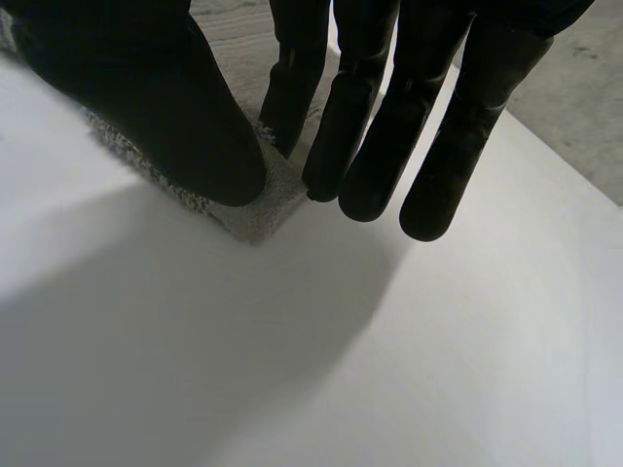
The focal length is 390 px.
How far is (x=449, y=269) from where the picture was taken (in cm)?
18.5

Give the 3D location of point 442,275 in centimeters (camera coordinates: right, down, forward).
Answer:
(6.3, 2.1, 17.9)

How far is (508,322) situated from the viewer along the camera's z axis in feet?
0.600

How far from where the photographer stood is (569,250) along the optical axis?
28.7cm

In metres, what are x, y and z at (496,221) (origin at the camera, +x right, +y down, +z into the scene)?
(0.123, -0.006, 0.248)

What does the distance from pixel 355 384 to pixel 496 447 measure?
0.060 m

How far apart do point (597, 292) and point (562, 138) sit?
365 millimetres

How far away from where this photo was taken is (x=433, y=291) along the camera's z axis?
17.0 centimetres

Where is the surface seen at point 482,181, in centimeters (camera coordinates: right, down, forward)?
(13.1, -3.7, 28.8)

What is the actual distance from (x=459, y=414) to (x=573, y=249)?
22.3 centimetres

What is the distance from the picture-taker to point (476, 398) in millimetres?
143

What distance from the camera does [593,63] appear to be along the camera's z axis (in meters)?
0.493

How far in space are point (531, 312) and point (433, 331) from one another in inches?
3.14

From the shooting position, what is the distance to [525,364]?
0.171 metres

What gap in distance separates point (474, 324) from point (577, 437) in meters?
0.061

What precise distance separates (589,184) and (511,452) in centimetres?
51.9

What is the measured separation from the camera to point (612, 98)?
1.627 feet

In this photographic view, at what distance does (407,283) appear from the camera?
0.165 metres

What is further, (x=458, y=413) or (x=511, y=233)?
(x=511, y=233)

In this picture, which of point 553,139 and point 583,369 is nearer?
point 583,369

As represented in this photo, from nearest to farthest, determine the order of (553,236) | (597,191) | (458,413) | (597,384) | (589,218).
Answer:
(458,413) < (597,384) < (553,236) < (589,218) < (597,191)

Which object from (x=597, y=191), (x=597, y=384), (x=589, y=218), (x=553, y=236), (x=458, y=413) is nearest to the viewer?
(x=458, y=413)

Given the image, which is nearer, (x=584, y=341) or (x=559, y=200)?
(x=584, y=341)
